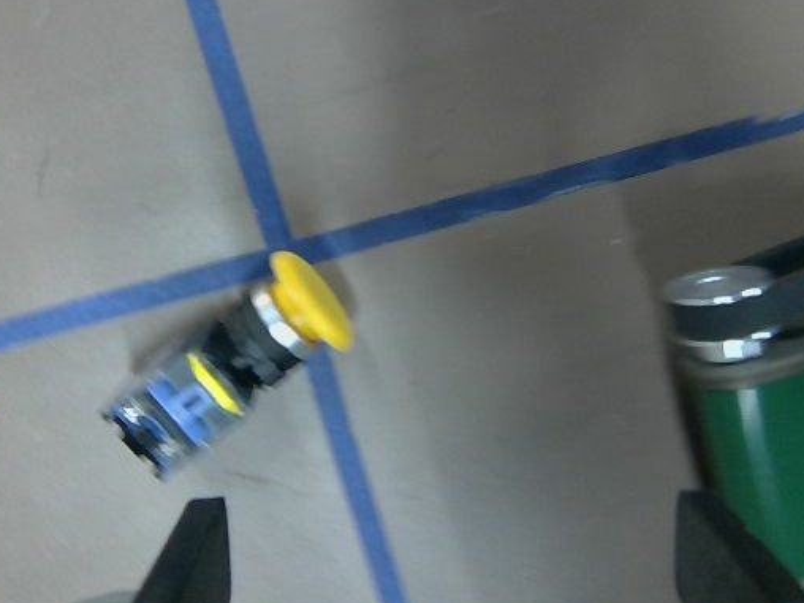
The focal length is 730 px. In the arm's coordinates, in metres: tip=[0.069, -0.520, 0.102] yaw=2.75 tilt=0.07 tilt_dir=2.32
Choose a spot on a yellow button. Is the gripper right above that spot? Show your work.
Yellow button: at (306, 299)
Where the gripper would land: (405, 362)
Error right in the image ≈ -0.033 m
Error up in the image ≈ 0.033 m
Image right, in the arm's axes = (cos(yaw), sin(yaw)) = (cos(2.75), sin(2.75)) = (-0.924, 0.382)
Image up, in the arm's axes = (-sin(yaw), cos(yaw)) = (-0.382, -0.924)
Move = error right · image right + error up · image up = -0.033 · (-0.924, 0.382) + 0.033 · (-0.382, -0.924) = (0.018, -0.043) m
New position = tip + move = (0.069, -0.520) + (0.018, -0.043) = (0.087, -0.563) m
Distance to move = √(0.018² + (-0.043)²) = 0.047 m
Lined up (within 0.02 m)? 0.047 ≥ 0.02, so no
